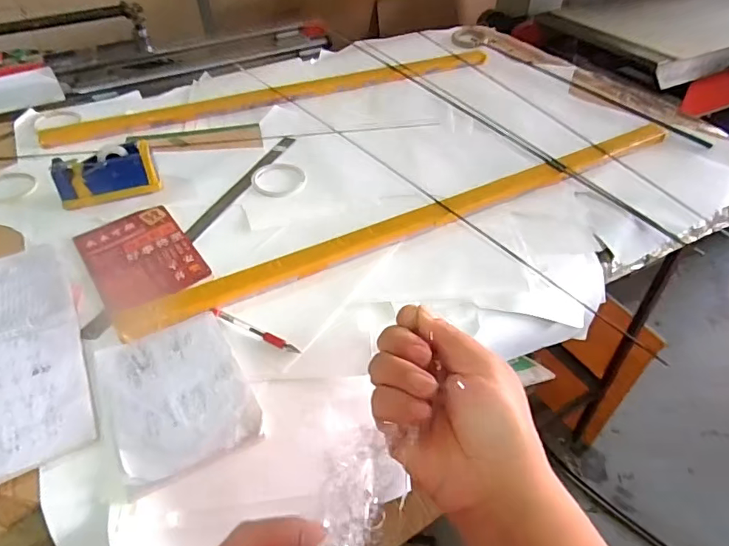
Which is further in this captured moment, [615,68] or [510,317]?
[615,68]

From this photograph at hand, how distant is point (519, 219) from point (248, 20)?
2.283m

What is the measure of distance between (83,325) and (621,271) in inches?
29.63

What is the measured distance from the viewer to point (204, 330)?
593 mm

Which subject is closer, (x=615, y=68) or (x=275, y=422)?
(x=275, y=422)

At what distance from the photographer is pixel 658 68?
1.501 metres

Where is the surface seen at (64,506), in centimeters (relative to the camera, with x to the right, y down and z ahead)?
(-28.2, 21.9, 46.2)

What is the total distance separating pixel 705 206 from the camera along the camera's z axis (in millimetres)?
854

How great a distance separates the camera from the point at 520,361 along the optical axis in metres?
1.209

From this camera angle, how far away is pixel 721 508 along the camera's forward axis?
1497mm

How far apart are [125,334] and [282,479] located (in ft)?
0.854

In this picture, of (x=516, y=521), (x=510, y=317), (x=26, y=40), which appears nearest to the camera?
(x=516, y=521)

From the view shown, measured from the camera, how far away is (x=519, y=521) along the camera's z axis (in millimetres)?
240

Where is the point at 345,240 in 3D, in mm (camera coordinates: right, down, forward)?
(-27, -46, 709)

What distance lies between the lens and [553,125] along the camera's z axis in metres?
0.965

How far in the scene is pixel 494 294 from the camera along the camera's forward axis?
64.3 cm

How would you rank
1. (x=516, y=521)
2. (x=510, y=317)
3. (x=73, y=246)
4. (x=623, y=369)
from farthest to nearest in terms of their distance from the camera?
(x=623, y=369)
(x=73, y=246)
(x=510, y=317)
(x=516, y=521)

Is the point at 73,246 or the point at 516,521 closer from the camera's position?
the point at 516,521

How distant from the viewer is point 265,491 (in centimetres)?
49.1

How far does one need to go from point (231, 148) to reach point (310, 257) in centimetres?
35.1

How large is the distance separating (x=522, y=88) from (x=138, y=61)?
55.35 inches

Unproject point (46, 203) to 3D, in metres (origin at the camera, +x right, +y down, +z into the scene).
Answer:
(-0.504, -0.111, 0.781)

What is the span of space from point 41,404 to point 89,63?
1.597 meters
